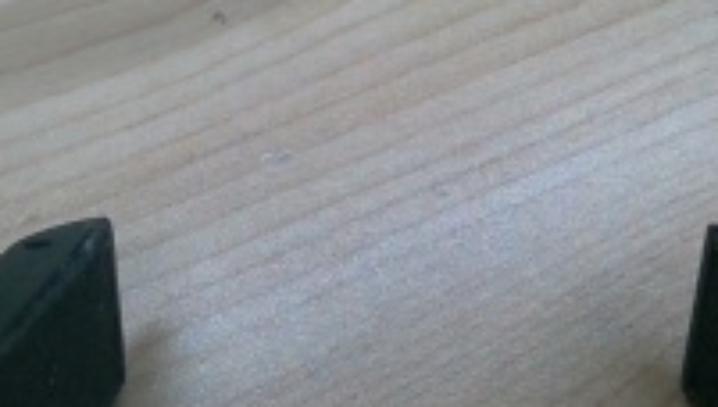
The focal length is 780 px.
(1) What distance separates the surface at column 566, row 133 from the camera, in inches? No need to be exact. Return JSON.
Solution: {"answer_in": 6}
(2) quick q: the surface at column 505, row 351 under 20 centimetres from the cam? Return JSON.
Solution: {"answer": true}
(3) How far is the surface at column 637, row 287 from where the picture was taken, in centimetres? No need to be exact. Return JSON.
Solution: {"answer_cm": 15}
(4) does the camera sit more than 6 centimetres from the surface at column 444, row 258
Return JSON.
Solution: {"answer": true}
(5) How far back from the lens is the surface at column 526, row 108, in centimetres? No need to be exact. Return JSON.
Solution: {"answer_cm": 17}
